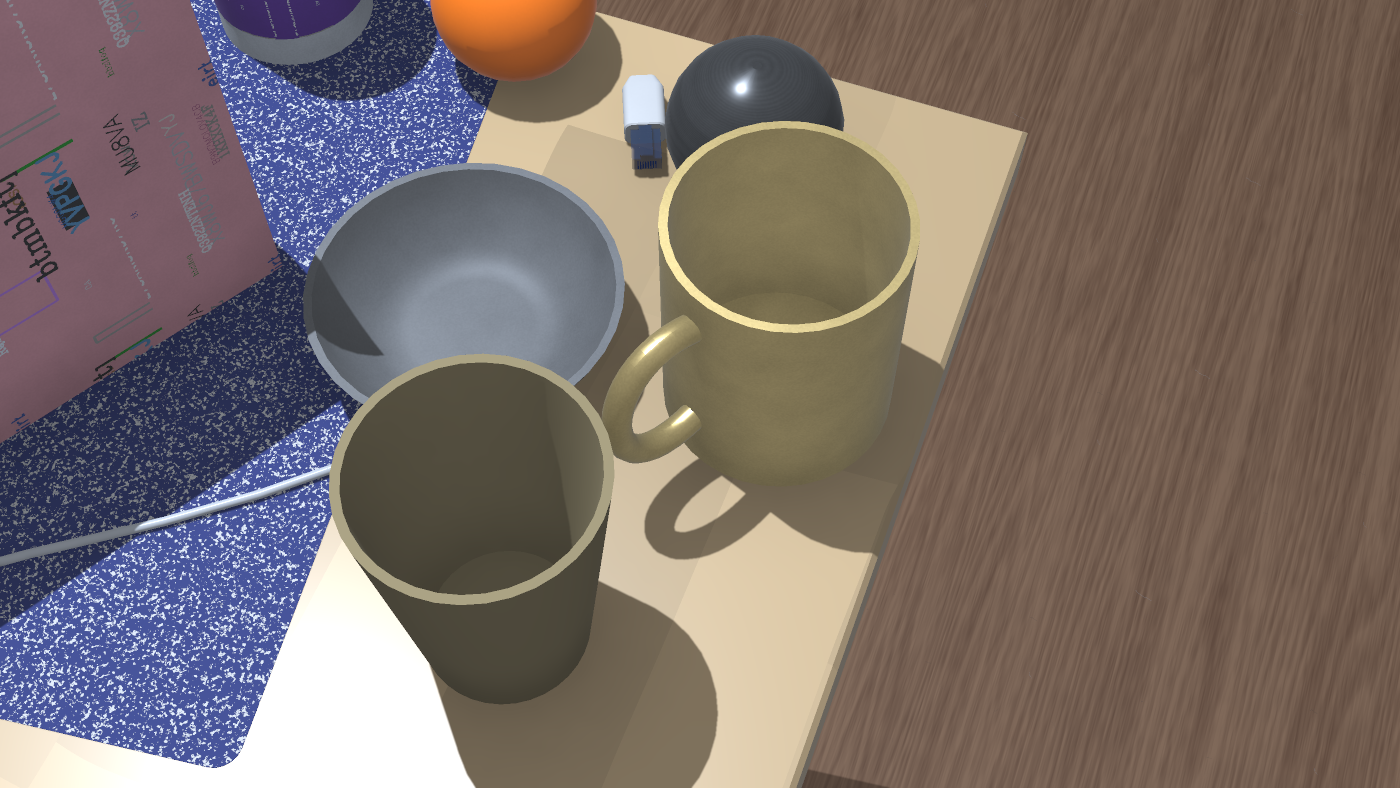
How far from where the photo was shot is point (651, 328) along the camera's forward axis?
652 millimetres

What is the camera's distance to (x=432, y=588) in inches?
23.14

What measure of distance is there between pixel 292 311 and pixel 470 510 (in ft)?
0.423

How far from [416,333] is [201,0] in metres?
0.198

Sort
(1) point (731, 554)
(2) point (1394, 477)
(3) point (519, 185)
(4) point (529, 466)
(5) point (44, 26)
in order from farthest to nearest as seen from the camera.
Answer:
(2) point (1394, 477), (3) point (519, 185), (1) point (731, 554), (4) point (529, 466), (5) point (44, 26)

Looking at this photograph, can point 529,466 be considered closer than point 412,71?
Yes

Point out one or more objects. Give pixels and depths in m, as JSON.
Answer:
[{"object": "cup", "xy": [480, 517], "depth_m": 0.583}, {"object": "plug", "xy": [644, 120], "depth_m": 0.687}]

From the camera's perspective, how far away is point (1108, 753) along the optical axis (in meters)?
1.554

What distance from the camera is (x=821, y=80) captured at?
640mm

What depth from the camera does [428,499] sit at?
0.561 m

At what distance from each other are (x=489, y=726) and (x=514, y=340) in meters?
0.146

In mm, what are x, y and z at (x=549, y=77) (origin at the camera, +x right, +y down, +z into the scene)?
(-61, -128, 715)

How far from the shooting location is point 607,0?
79.29 inches

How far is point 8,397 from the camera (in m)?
0.612

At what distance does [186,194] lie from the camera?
0.603m

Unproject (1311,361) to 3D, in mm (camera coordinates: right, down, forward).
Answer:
(611, -32, 1764)

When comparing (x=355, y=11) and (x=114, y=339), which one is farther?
(x=355, y=11)

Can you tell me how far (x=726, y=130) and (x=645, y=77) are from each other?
0.085m
